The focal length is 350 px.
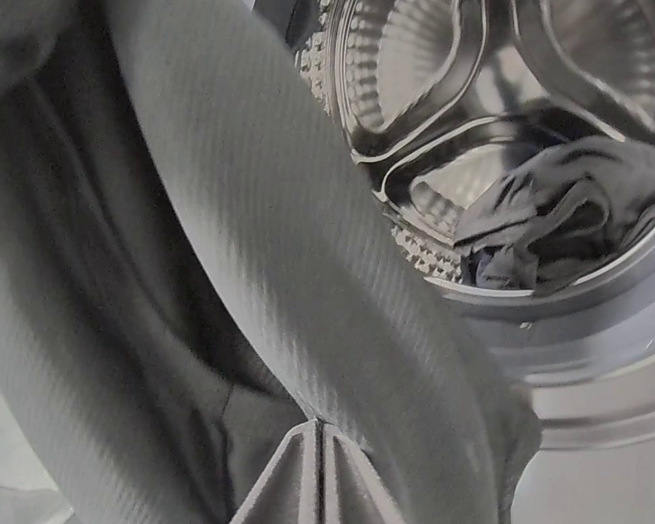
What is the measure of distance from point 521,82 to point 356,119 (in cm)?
25.0

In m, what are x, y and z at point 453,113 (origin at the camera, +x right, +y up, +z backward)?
(0.166, 0.194, -0.418)

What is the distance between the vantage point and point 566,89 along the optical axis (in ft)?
1.044

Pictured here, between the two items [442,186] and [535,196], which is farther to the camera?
[442,186]

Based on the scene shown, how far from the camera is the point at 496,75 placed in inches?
14.10

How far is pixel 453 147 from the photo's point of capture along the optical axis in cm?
45.1

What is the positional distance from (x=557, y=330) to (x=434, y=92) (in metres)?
0.342

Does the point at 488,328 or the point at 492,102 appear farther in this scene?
the point at 492,102

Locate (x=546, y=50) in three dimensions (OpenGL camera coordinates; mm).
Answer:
(246, 232, -309)

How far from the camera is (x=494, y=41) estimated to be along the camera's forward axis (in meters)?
0.336

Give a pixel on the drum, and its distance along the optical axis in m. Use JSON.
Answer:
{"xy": [527, 42], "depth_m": 0.315}

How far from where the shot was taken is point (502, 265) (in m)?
0.298

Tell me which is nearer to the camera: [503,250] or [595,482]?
[595,482]

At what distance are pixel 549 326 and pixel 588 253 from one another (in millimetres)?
69

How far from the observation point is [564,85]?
317mm

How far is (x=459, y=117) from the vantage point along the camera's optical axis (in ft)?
1.368

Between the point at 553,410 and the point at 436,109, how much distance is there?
0.379 meters

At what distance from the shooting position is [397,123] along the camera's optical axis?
0.477m
